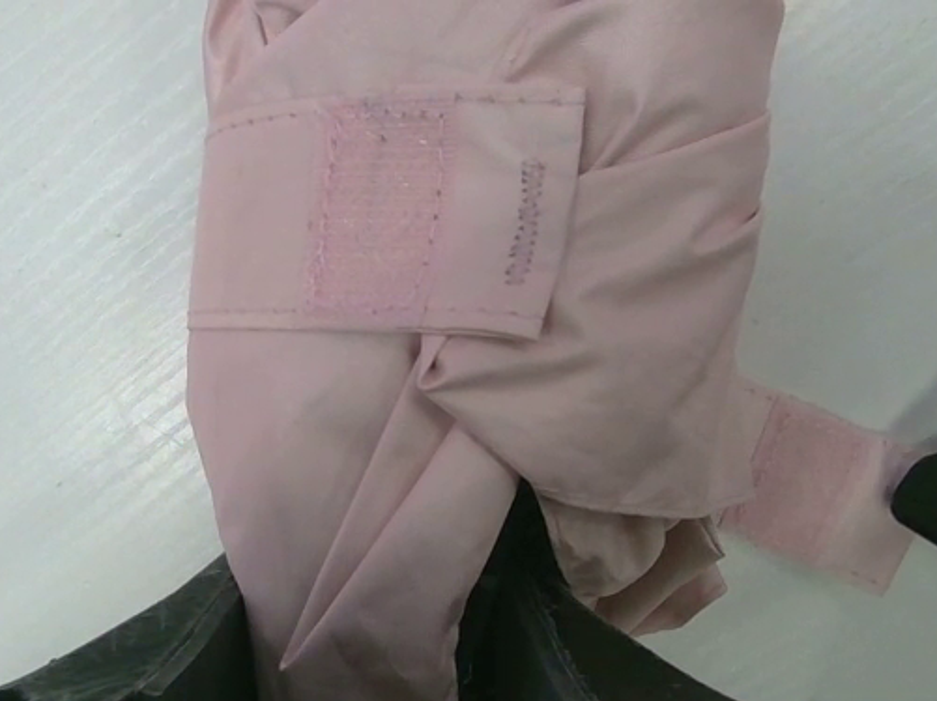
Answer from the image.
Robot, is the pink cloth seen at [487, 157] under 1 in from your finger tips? No
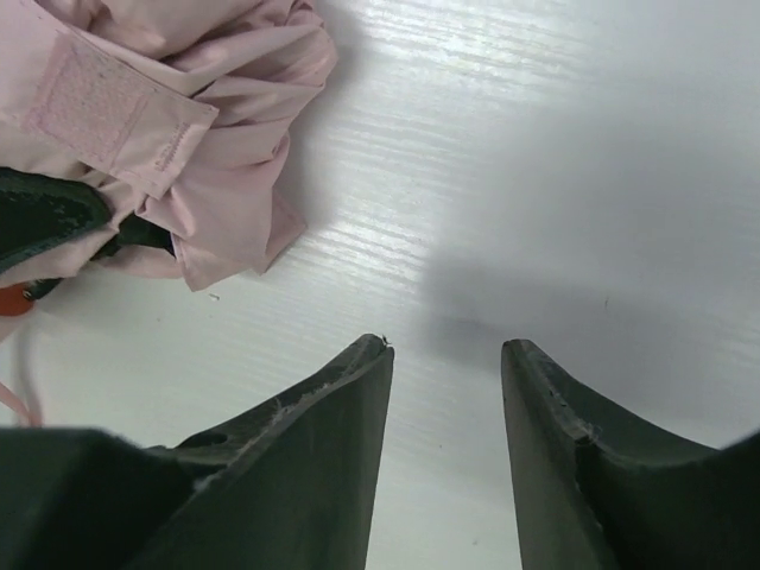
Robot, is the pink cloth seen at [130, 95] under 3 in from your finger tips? No
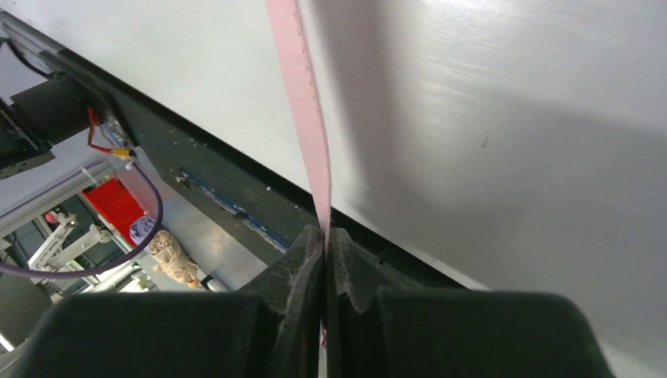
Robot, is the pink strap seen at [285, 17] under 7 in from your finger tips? Yes
